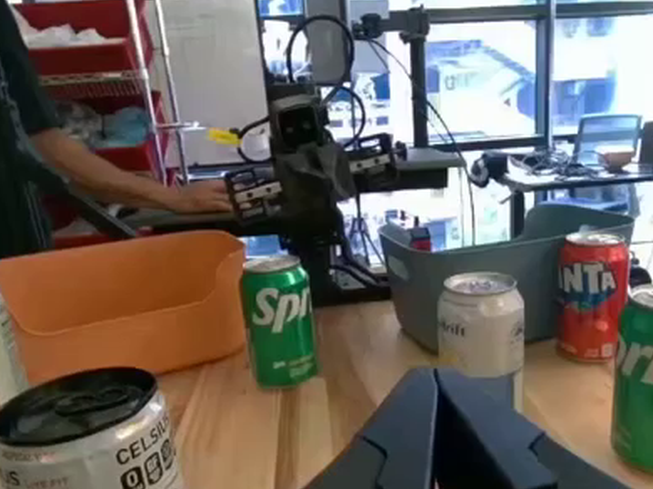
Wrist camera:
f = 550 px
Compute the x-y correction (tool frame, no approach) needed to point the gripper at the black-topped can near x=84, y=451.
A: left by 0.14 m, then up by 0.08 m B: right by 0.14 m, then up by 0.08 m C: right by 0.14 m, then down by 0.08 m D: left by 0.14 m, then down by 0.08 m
D: left by 0.14 m, then down by 0.08 m
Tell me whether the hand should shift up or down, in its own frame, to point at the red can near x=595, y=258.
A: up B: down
B: down
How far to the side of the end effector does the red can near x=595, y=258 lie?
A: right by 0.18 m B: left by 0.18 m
A: right by 0.18 m
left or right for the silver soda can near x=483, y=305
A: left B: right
B: right
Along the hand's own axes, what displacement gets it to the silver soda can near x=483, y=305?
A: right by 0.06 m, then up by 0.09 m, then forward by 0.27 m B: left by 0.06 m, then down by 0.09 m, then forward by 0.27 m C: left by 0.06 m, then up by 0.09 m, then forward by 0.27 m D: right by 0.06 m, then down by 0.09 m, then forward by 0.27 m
D: right by 0.06 m, then down by 0.09 m, then forward by 0.27 m
